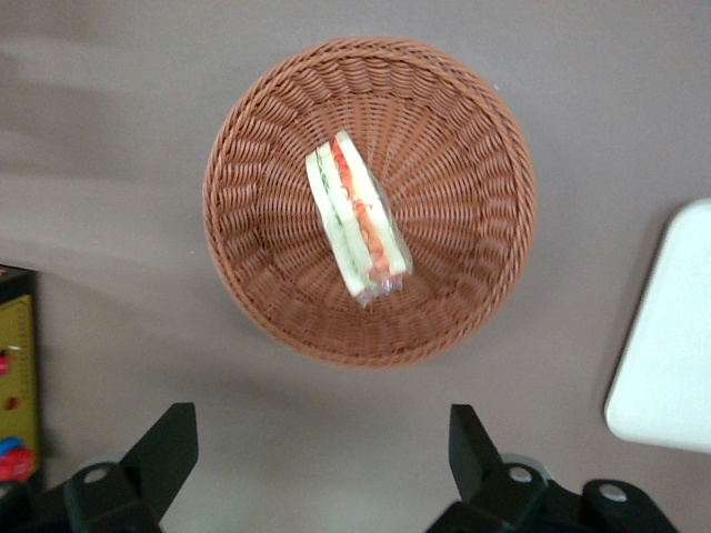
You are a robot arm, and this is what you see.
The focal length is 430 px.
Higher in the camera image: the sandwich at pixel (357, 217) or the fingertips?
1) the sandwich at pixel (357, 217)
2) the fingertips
1
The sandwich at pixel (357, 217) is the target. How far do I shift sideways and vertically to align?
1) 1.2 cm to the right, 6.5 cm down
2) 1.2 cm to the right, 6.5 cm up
2
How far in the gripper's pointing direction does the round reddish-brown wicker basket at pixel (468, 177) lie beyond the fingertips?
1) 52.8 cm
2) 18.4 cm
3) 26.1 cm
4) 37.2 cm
3
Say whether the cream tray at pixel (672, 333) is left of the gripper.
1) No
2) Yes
1
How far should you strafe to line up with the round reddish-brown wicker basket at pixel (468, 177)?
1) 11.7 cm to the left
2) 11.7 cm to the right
2
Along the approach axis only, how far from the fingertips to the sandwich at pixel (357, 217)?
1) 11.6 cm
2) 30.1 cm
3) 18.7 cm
3
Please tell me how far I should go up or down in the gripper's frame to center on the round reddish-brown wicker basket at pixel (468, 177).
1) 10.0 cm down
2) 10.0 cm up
2
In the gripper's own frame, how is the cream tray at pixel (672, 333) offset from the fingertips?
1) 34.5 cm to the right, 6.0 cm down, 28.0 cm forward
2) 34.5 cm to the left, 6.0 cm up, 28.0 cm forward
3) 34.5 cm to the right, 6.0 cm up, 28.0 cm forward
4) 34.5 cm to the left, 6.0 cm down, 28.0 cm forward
1
